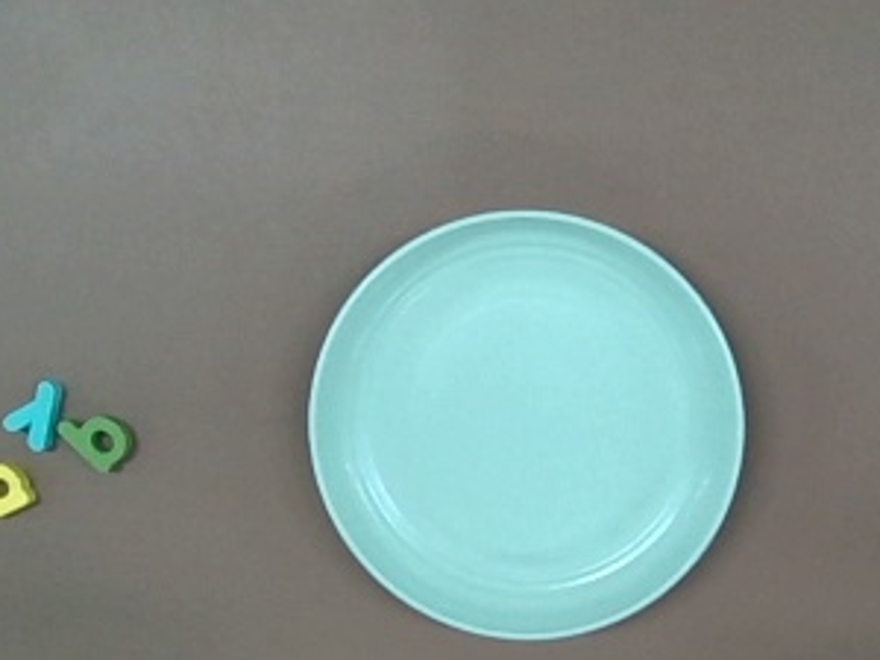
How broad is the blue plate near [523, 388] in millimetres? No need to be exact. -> I'd say 198 mm.
